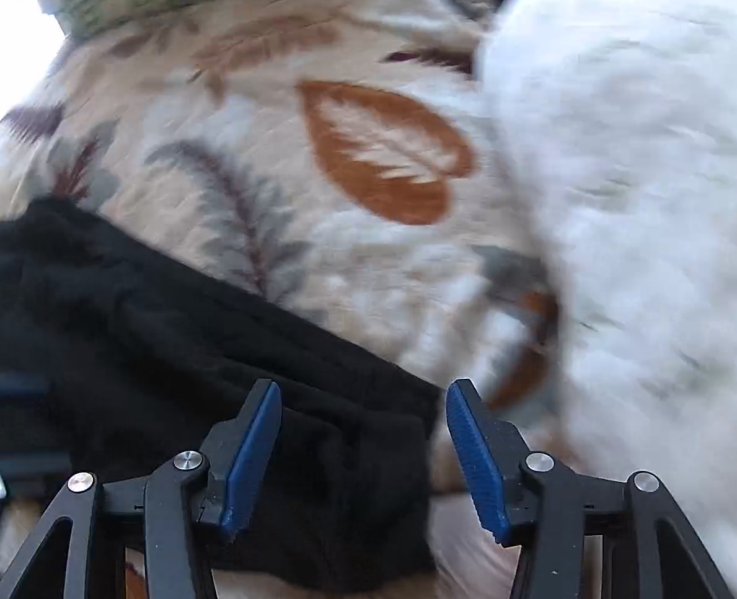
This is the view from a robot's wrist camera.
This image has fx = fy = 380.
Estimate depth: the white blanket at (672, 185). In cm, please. 8.4cm
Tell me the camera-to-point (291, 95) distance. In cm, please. 27.6cm
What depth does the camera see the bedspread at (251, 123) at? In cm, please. 26.5cm
